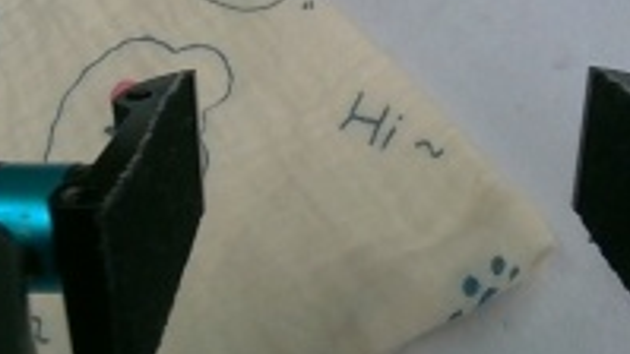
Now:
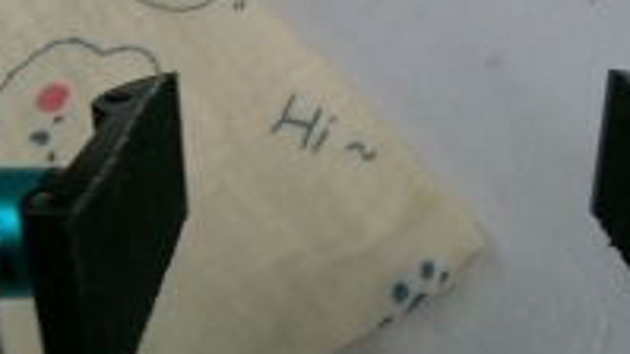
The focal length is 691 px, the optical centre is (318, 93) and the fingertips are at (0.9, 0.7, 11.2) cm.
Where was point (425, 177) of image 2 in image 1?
[492, 175]
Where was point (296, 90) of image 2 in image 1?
[363, 88]
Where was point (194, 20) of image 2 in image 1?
[264, 20]
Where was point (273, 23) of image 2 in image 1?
[341, 24]
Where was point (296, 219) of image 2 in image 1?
[364, 213]
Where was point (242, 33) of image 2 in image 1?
[310, 32]
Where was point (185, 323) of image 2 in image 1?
[255, 310]
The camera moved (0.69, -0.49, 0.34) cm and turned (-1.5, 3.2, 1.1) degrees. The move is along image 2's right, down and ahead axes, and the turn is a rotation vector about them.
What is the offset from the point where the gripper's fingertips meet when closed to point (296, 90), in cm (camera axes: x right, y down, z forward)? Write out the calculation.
In image 1: (363, 88)
Lens distortion: small
Without the rotation = (363, 88) rotated by (1.5, -3.2, -1.1) degrees = (324, 69)
Disparity in x = 324 − 296 = 28 px
Pixels from centre = 324 − 318 = 6 px
Depth = (focal length × move right − pixels from centre × move ahead) / disparity = (691 × 0.69 − 6 × 0.34) / 28 = (476.79 − 2.04) / 28 = 474.75 / 28 = 17.0 cm
Right of the camera = (x − centre x) × depth / focal length = (296 − 318) × 17.0 / 691 = -0.5 cm
Down from the camera = (y − centre y) × depth / focal length = (90 − 93) × 17.0 / 691 = -0.1 cm
Offset = (right, down, depth) − fingertips = (-0.5, -0.1, 17.0) − (0.9, 0.7, 11.2) = (-1.4, -0.8, 5.8) cm
Between the fingers? no
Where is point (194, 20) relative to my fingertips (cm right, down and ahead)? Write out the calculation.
In image 1: (264, 20)
Lens distortion: small
Without the rotation = (264, 20) rotated by (1.5, -3.2, -1.1) degrees = (223, 3)
Disparity in x = 223 − 194 = 29 px
Pixels from centre = 223 − 318 = -95 px
Depth = (focal length × move right − pixels from centre × move ahead) / disparity = (691 × 0.69 − (-95) × 0.34) / 29 = (476.79 − (-32.3)) / 29 = 509.09 / 29 = 17.6 cm
Right of the camera = (x − centre x) × depth / focal length = (194 − 318) × 17.6 / 691 = -3.2 cm
Down from the camera = (y − centre y) × depth / focal length = (20 − 93) × 17.6 / 691 = -1.9 cm
Offset = (right, down, depth) − fingertips = (-3.2, -1.9, 17.6) − (0.9, 0.7, 11.2) = (-4.1, -2.6, 6.4) cm
Between the fingers? no
